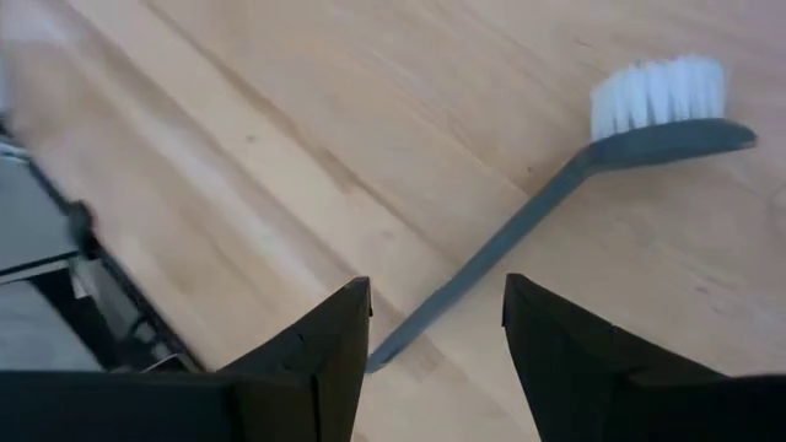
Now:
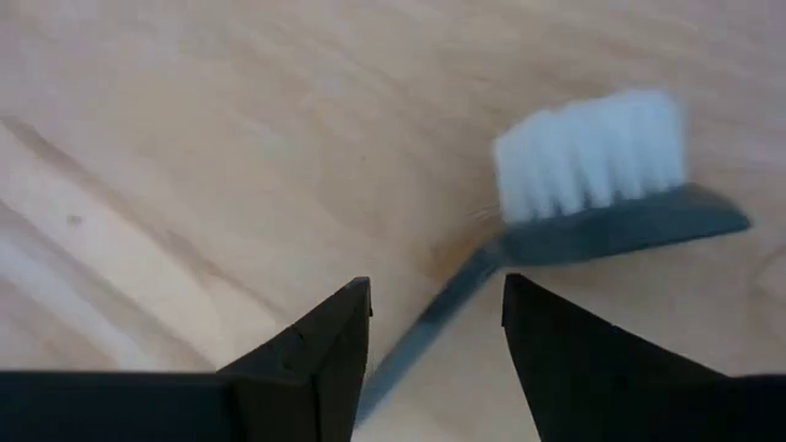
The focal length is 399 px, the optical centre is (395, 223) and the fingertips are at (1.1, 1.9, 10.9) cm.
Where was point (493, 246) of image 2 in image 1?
[582, 157]
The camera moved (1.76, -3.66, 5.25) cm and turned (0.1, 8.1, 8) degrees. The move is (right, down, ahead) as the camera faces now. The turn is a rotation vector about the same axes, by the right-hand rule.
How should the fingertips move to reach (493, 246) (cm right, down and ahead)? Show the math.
Match in image 1: (582, 157)
Lens distortion: small
Without the rotation = (582, 157) rotated by (-0.1, -8.1, -8) degrees = (507, 141)
Disparity in y = 141 - 246 = -105 px
Pixels from centre = 141 - 223 = -82 px
Depth = (focal length * move down - pixels from centre * move ahead) / disparity = (399 * (-3.66) - (-82) * 5.25) / (-105) = (-1460.34 - (-430.5)) / (-105) = -1029.84 / (-105) = 9.8 cm
Right of the camera = (x - centre x) * depth / focal length = (493 - 395) * 9.8 / 399 = 2.4 cm
Down from the camera = (y - centre y) * depth / focal length = (246 - 223) * 9.8 / 399 = 0.6 cm
Offset = (right, down, depth) - fingertips = (2.4, 0.6, 9.8) - (1.1, 1.9, 10.9) = (1.3, -1.3, -1.1) cm
Would the fingertips close on that exact spot? maybe
